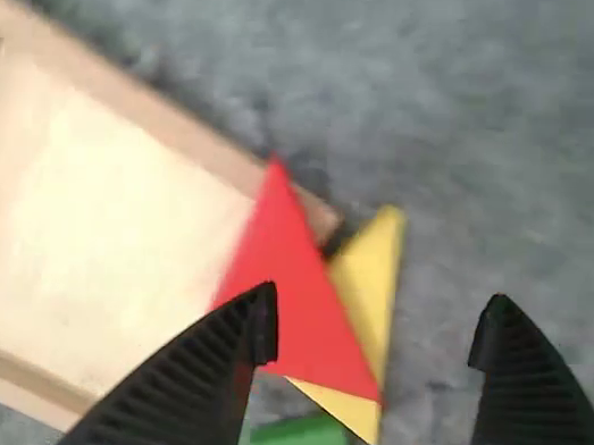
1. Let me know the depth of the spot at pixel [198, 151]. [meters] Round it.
0.15
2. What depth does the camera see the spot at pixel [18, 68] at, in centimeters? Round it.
15
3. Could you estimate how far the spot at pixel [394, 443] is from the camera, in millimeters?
201
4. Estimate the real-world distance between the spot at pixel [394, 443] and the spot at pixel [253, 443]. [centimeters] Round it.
6
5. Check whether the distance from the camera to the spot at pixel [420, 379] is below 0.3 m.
Yes
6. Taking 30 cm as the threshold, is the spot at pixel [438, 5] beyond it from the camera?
No
